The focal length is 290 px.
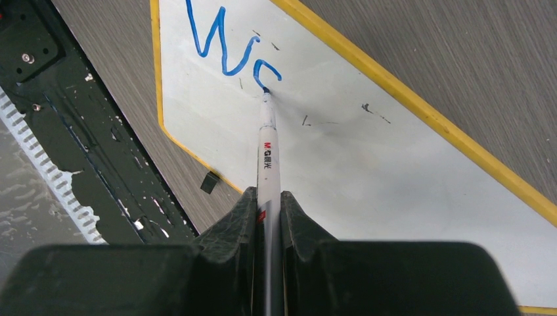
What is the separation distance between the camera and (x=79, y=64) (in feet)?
1.03

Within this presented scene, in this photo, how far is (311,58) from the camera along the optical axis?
0.435 ft

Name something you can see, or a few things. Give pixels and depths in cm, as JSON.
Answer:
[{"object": "white marker", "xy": [266, 145], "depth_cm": 13.3}]

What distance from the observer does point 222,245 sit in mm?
77

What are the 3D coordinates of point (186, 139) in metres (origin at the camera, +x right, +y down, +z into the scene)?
(-0.087, -0.022, 0.281)

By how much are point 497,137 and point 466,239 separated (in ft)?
0.61

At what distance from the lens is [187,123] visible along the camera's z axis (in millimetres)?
255

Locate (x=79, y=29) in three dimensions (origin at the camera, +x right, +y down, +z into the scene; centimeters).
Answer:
(-21.5, -14.4, 30.8)

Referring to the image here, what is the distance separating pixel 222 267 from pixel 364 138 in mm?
127

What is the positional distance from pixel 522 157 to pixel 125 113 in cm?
43.1

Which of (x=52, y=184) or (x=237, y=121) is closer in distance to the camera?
(x=237, y=121)

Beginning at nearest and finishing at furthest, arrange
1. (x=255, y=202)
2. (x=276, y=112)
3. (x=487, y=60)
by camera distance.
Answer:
(x=255, y=202) < (x=276, y=112) < (x=487, y=60)

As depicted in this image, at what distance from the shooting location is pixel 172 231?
342 mm

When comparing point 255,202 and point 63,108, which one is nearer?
point 255,202

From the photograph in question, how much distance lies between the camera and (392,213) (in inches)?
7.53

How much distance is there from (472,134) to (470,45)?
0.290 ft

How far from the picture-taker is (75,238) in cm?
35.2

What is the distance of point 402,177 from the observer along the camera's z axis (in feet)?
0.52
